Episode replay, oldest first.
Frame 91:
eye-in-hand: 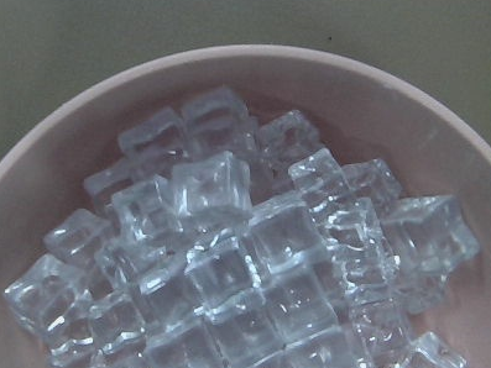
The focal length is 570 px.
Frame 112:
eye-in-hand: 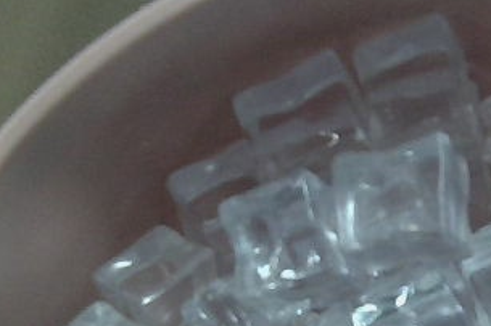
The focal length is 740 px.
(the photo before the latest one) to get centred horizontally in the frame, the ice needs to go left.
